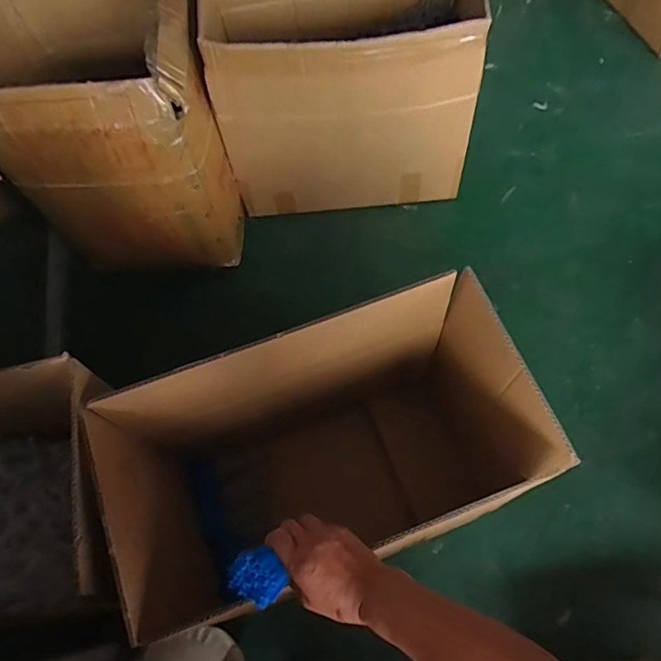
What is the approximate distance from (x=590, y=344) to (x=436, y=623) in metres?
0.90

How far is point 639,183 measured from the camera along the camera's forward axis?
1.33 meters

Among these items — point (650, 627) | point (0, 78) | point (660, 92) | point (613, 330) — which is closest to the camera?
point (650, 627)

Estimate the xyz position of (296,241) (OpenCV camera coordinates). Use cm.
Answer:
(-7.9, -20.7, 130.7)

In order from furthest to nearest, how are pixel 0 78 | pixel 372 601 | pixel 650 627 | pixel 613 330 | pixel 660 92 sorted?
1. pixel 660 92
2. pixel 613 330
3. pixel 0 78
4. pixel 650 627
5. pixel 372 601

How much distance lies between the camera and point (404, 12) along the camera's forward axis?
1.21 metres

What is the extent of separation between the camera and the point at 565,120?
4.661ft

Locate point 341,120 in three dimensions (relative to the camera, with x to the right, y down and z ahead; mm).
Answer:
(25, -419, 1117)

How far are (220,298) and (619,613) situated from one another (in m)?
1.09

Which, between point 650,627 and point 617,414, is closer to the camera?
point 650,627

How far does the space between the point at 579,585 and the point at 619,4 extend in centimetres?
159.8

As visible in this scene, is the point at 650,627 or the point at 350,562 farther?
the point at 650,627

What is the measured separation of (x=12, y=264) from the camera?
1.40m

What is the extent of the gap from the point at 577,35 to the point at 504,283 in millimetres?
847

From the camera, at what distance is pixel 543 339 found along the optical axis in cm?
115.7

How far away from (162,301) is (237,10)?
2.120ft

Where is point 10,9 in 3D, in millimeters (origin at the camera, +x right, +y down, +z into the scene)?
(-566, -563, 1033)

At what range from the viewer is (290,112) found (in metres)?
1.10

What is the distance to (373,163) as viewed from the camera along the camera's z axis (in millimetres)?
1223

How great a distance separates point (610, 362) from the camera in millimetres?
1114

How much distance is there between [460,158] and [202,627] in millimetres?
1060

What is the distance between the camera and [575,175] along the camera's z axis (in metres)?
1.35

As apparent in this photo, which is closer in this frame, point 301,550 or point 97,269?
point 301,550
